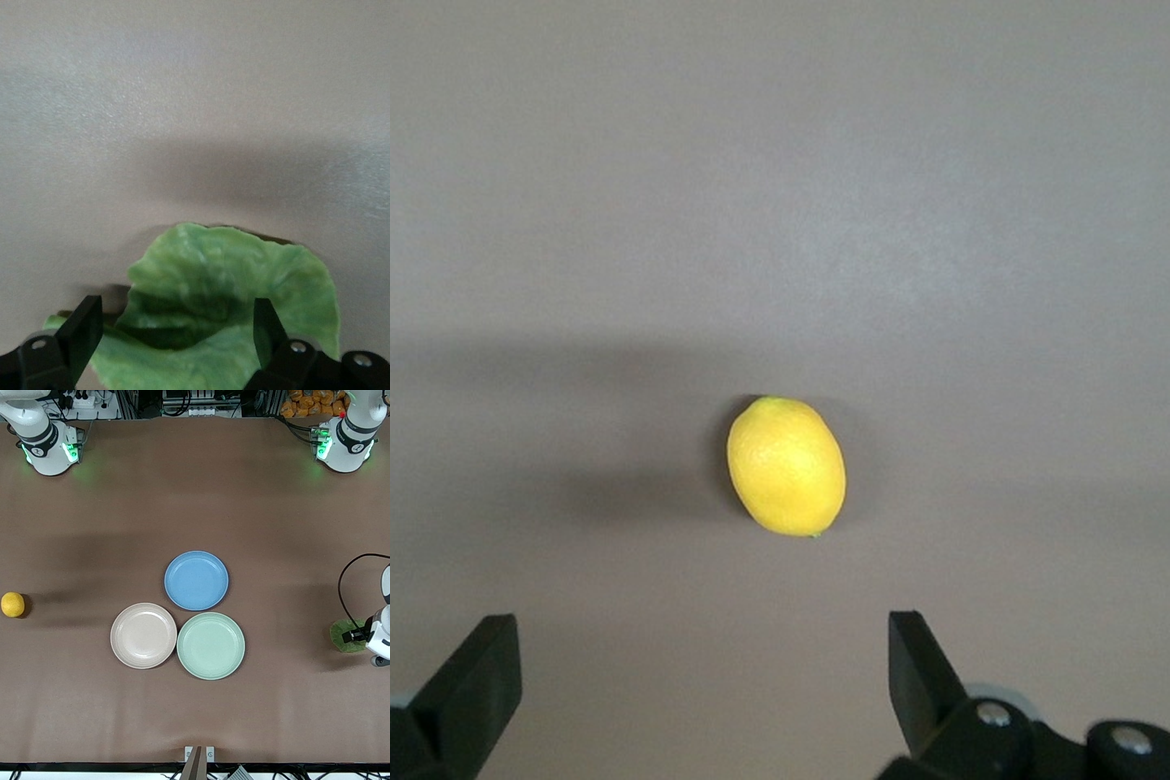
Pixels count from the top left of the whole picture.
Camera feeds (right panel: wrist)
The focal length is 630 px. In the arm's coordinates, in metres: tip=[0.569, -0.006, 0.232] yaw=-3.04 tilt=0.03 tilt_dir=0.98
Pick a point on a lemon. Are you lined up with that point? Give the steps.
Lemon: pixel (785, 467)
Going straight down, the gripper lands at: (730, 453)
Error right in the picture ≈ 0.030 m
Error up in the picture ≈ -0.004 m
Picture right, in the arm's axes = (cos(yaw), sin(yaw)) = (cos(-3.04), sin(-3.04)) = (-0.995, -0.101)
Picture up, in the arm's axes = (-sin(yaw), cos(yaw)) = (0.101, -0.995)
Move = error right × picture right + error up × picture up = 0.030 × (-0.995, -0.101) + (-0.004) × (0.101, -0.995) = (-0.030, 0.001) m
Goal = tip + move = (0.569, -0.006) + (-0.030, 0.001) = (0.539, -0.005) m
Distance to move = √((-0.030)² + 0.001²) = 0.030 m
Lined up (within 0.02 m)? 0.030 ≥ 0.02, so no
